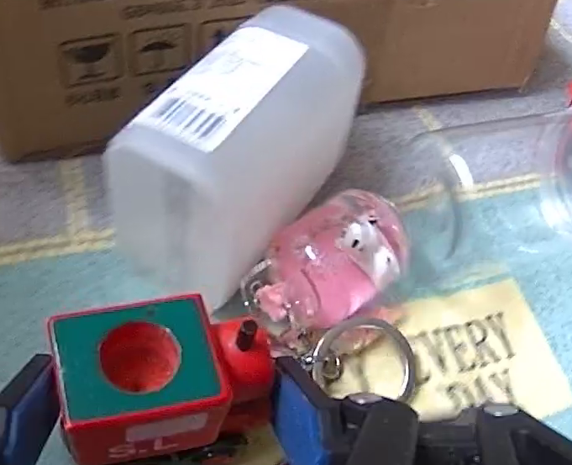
From where the camera stands, is pixel (305, 30) or pixel (122, 369) closer? Reply in plain English.
Answer:
Pixel (122, 369) is nearer.
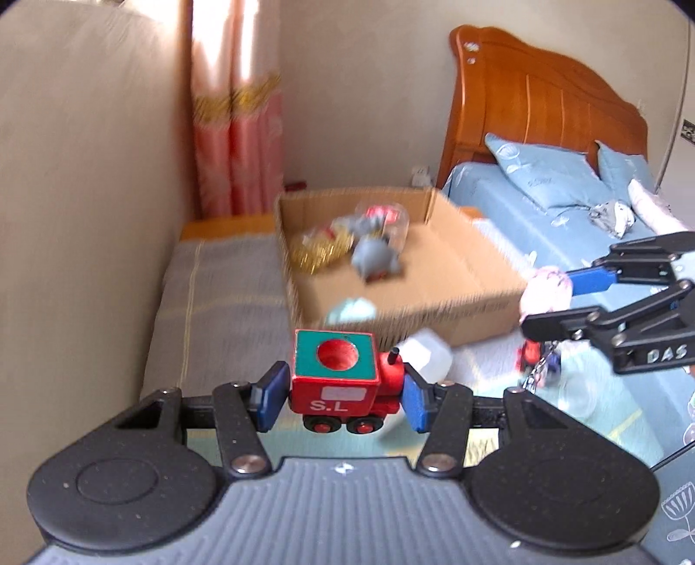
From where the camera stands, is pixel (247, 119) or pixel (160, 337) closer? Reply in plain English.
Answer:
Pixel (160, 337) is nearer.
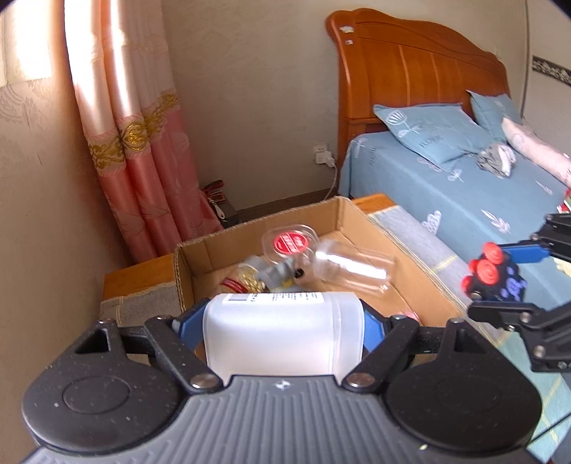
From where the camera stands, is pixel (261, 235) or pixel (345, 25) closer? Reply in plain English.
Answer:
Pixel (261, 235) is nearer.
